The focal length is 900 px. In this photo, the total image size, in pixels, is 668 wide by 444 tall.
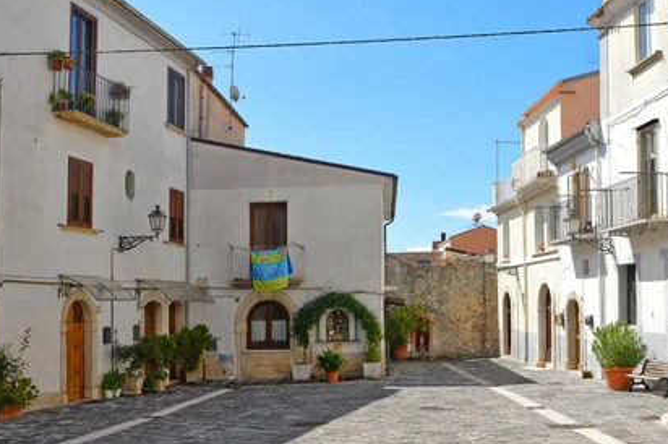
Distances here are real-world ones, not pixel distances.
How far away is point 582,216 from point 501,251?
10505mm

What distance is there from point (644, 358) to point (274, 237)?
971 cm

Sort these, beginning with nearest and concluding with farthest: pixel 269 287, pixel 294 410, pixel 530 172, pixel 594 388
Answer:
pixel 294 410 → pixel 594 388 → pixel 269 287 → pixel 530 172

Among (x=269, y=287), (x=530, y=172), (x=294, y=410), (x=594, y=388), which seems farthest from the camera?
(x=530, y=172)

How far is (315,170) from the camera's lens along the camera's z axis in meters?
23.0

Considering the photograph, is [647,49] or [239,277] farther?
[239,277]

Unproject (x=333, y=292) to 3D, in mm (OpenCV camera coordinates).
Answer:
(-18, 1761, 22485)

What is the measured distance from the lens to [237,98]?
94.7ft

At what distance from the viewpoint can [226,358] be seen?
22.6 metres

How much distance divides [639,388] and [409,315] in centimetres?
1536

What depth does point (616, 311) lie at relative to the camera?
19603 mm

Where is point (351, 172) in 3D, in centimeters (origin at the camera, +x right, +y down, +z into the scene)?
(44, -126, 2290)

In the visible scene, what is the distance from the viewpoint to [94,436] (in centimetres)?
1225

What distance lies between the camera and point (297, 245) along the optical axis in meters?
22.7

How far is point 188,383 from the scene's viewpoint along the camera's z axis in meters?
21.6

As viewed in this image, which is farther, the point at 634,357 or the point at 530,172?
the point at 530,172

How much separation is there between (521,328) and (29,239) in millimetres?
17539

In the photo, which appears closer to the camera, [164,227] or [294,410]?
[294,410]

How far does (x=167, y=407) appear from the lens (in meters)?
16.2

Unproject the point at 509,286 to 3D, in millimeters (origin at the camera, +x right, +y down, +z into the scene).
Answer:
(5986, 2179, 30474)

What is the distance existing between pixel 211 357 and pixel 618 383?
10.1m

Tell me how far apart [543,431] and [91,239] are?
10012 millimetres

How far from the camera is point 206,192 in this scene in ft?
76.4
